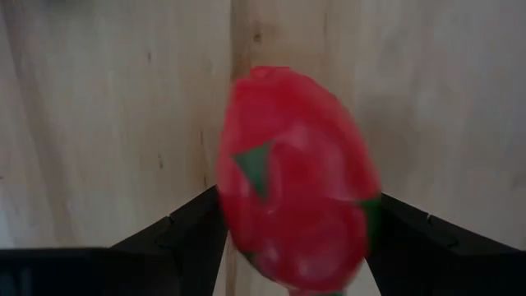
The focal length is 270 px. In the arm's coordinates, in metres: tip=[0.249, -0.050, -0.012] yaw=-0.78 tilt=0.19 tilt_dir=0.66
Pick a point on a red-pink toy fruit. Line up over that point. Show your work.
Red-pink toy fruit: pixel (293, 178)
Going straight down, the gripper lands at: (289, 196)
Gap right in the image ~ -0.003 m
Gap up in the image ~ 0.019 m
Image right, in the arm's axes = (cos(yaw), sin(yaw)) = (cos(-0.78), sin(-0.78)) = (0.711, -0.703)
Image up, in the arm's axes = (-sin(yaw), cos(yaw)) = (0.703, 0.711)
Move = gap right * image right + gap up * image up = -0.003 * (0.711, -0.703) + 0.019 * (0.703, 0.711) = (0.011, 0.016) m
New position = tip + move = (0.249, -0.050) + (0.011, 0.016) = (0.260, -0.034) m
Distance to move = sqrt(0.011**2 + 0.016**2) = 0.019 m
Lined up to begin with (within 0.02 m)? 0.019 < 0.02, so yes
